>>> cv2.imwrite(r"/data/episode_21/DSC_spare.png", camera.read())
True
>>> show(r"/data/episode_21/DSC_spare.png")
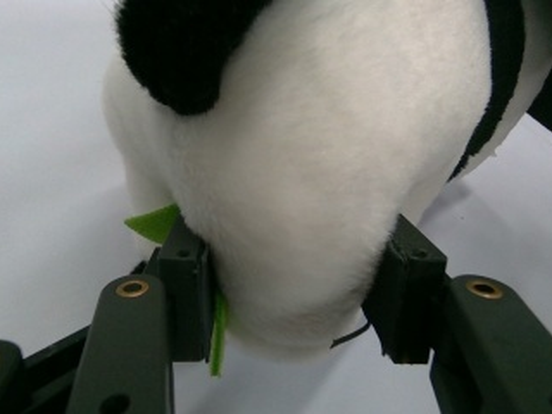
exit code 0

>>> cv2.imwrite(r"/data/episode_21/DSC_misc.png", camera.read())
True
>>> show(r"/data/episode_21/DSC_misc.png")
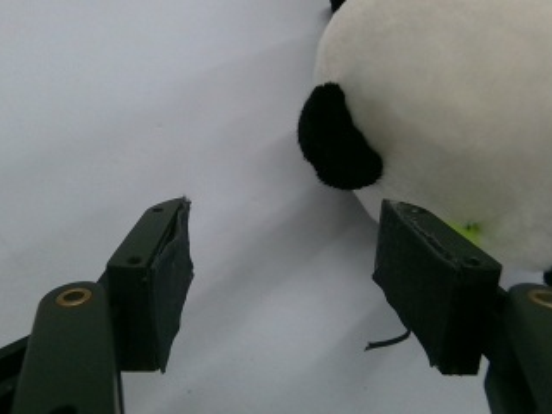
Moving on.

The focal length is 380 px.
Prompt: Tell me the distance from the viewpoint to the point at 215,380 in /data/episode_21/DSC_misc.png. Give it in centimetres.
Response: I'd estimate 13.1 centimetres.

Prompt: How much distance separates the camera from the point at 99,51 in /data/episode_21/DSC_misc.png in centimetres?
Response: Looks like 19.0 centimetres.

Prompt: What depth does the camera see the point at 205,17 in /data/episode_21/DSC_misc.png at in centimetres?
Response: Somewhere near 22.9 centimetres.

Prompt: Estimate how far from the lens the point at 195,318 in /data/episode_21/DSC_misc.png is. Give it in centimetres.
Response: It's roughly 14.0 centimetres from the lens.

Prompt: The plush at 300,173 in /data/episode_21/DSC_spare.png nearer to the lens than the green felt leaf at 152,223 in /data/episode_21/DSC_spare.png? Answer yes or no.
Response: Yes.

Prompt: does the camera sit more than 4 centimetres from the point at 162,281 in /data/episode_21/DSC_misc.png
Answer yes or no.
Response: Yes.

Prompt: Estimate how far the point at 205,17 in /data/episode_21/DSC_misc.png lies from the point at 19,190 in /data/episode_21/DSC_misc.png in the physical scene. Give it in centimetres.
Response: roughly 15.2 centimetres

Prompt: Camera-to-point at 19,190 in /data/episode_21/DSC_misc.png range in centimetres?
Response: 14.2 centimetres or so.

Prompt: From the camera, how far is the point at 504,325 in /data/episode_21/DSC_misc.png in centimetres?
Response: 6.8 centimetres.

